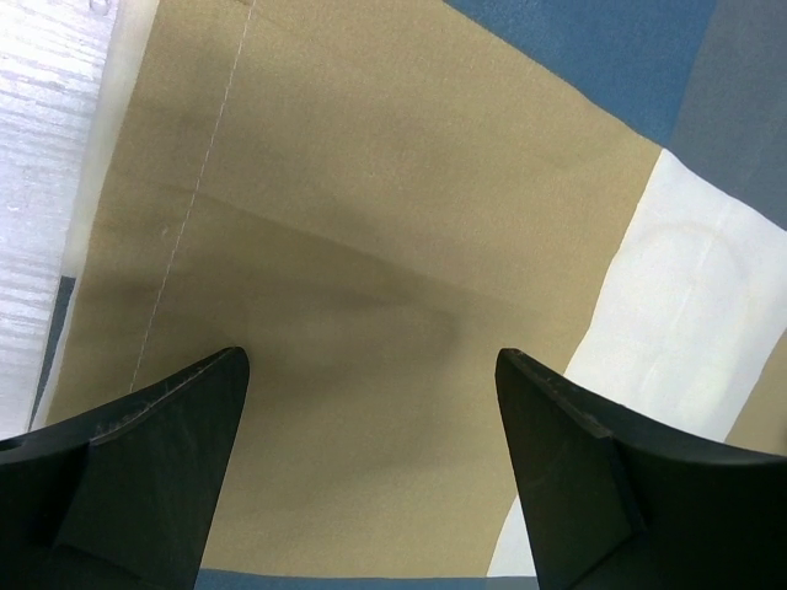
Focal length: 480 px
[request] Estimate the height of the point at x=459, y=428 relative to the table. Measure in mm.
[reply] 0
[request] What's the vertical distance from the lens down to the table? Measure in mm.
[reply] 139
